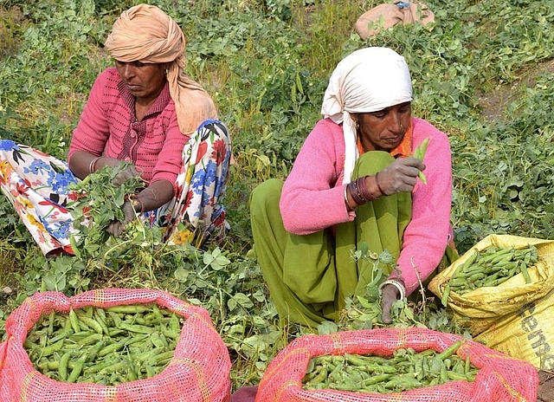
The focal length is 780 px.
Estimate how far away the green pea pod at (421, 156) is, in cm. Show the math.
Endpoints: (426, 138), (423, 183)
True span ≈ 16.2 cm
Span in the image = sqrt((426 - 423)^2 + (183 - 138)^2) = 45 px
Depth = focal length * true span / span in the image = 780 * 16.2 / 45 = 280.8 cm
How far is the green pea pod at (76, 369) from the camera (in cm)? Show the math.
Endpoints: (83, 355), (70, 382)
True span ≈ 8.5 cm
Span in the image = sqrt((83 - 70)^2 + (382 - 355)^2) = 30 px
Depth = focal length * true span / span in the image = 780 * 8.5 / 30 = 221.0 cm
